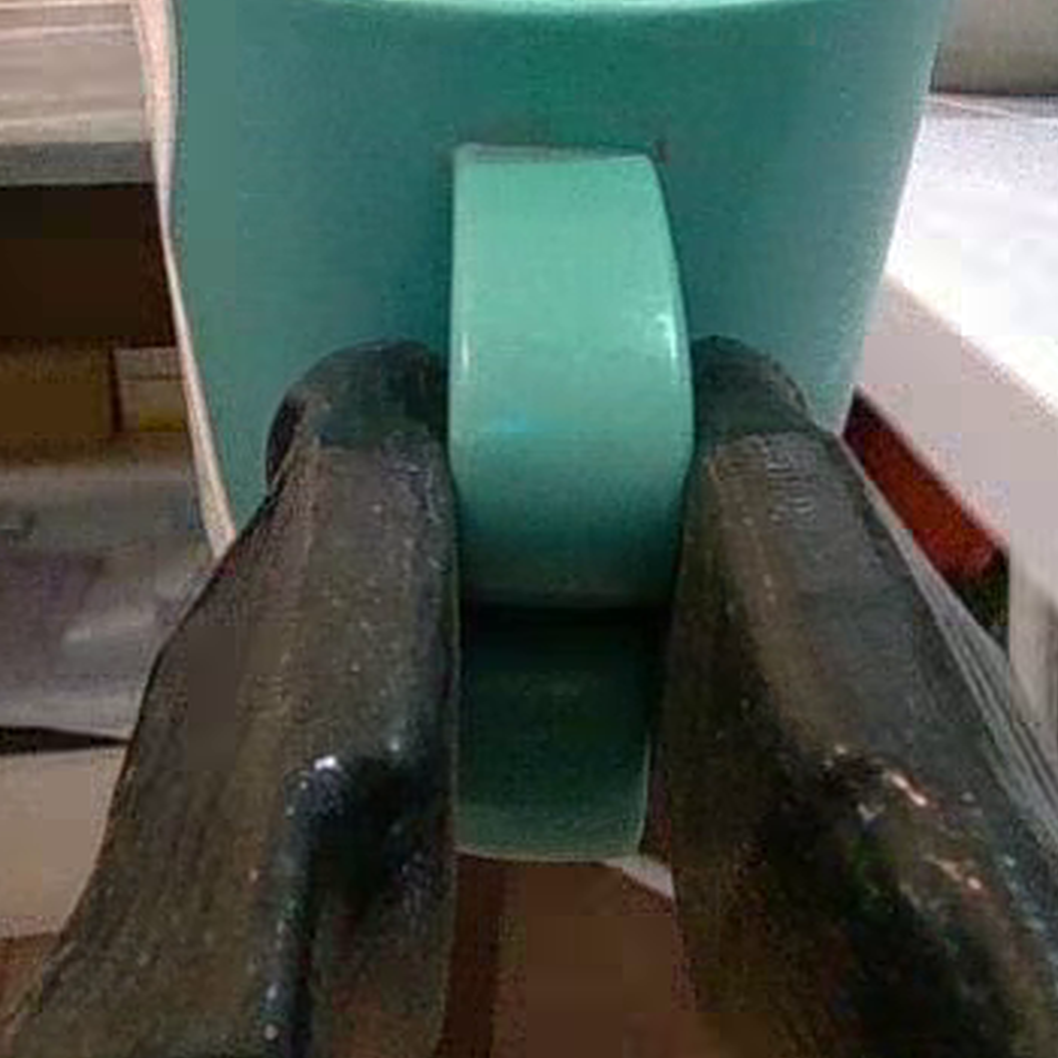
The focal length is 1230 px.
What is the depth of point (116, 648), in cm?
86.1
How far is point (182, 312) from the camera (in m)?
0.127
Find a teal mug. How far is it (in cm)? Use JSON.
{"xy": [545, 110], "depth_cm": 8.9}
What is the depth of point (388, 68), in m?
0.090
